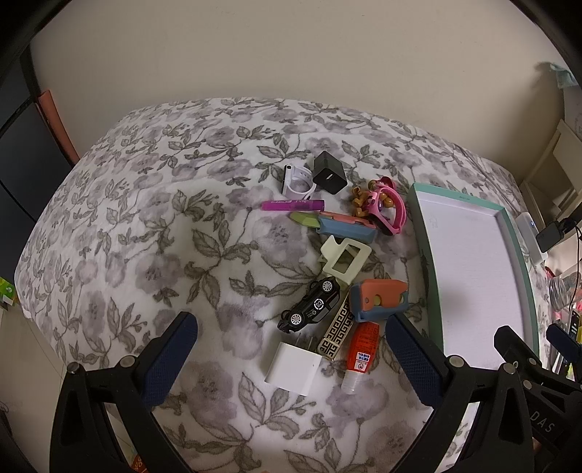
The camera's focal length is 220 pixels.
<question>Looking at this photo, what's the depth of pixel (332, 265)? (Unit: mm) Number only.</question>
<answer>232</answer>
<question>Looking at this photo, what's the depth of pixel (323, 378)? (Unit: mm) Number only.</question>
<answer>195</answer>
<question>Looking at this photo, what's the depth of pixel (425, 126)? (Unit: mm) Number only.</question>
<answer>415</answer>
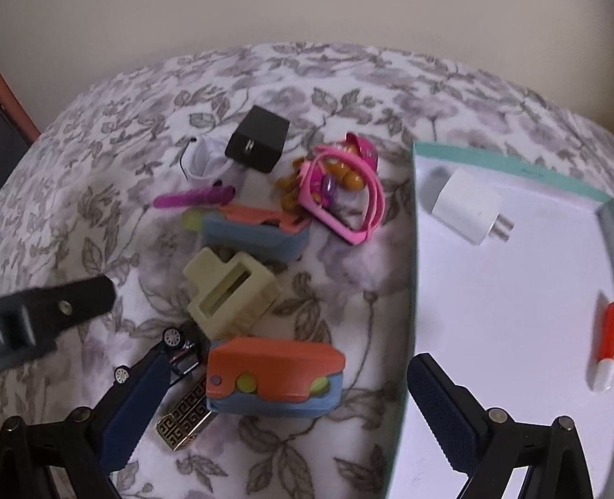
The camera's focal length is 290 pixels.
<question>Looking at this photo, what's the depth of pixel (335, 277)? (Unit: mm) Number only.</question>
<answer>183</answer>
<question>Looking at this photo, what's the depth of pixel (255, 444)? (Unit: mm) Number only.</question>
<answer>137</answer>
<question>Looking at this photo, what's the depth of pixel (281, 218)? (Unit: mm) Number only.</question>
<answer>184</answer>
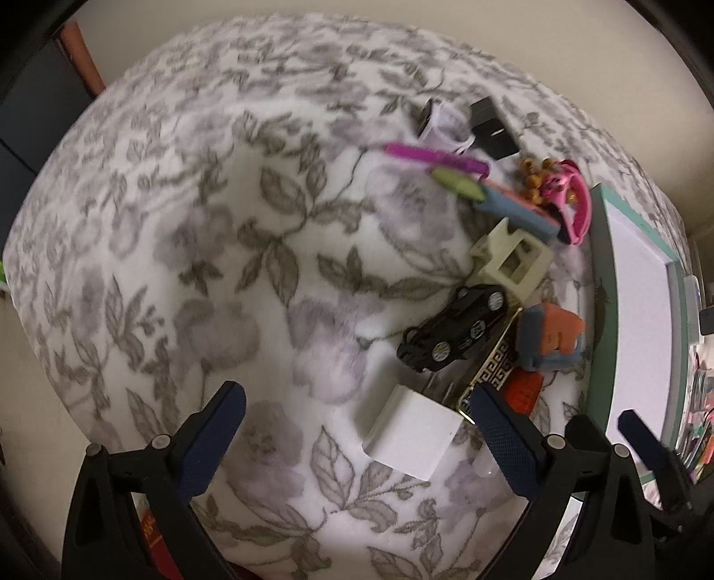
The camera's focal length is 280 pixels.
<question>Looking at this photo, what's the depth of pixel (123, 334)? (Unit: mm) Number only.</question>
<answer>154</answer>
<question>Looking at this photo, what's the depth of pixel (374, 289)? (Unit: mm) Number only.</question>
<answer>170</answer>
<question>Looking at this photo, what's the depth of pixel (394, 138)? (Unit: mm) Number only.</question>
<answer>198</answer>
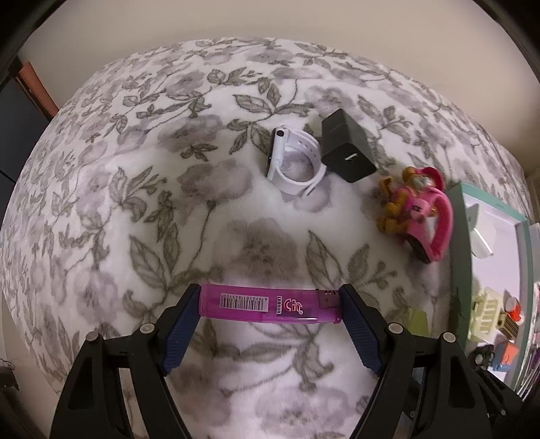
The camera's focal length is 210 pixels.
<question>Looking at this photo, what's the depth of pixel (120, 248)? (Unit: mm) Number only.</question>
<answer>153</answer>
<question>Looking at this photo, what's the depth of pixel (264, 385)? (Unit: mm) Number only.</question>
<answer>122</answer>
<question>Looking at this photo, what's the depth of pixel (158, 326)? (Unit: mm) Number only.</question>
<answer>74</answer>
